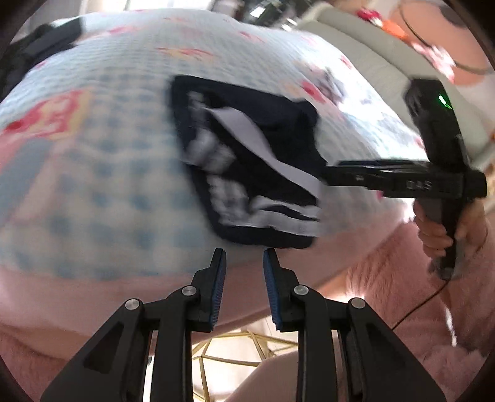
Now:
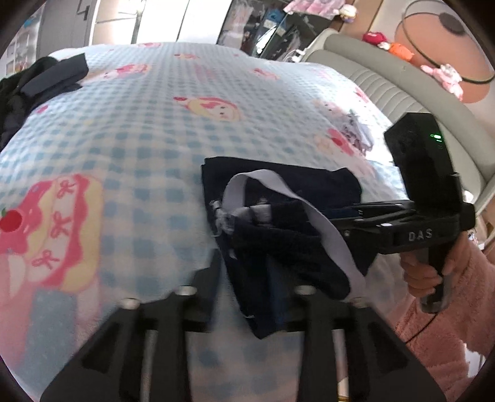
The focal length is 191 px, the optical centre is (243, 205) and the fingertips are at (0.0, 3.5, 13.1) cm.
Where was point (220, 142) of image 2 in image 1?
[190, 72]
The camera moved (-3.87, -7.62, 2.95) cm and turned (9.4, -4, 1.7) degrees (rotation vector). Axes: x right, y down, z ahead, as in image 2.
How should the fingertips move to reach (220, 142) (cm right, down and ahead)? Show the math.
Same point in image 1: (190, 72)
Lens distortion: too large to triangulate
Estimated depth ≈ 24.1 cm
Right of the camera ≈ -2.9 cm
Down from the camera ≈ -8.3 cm
Offset = (right, down, depth) − fingertips = (-2.9, -8.3, 24.1) − (0.0, 3.5, 13.1) = (-2.9, -11.8, 11.0) cm
Would the fingertips close on that exact spot? no
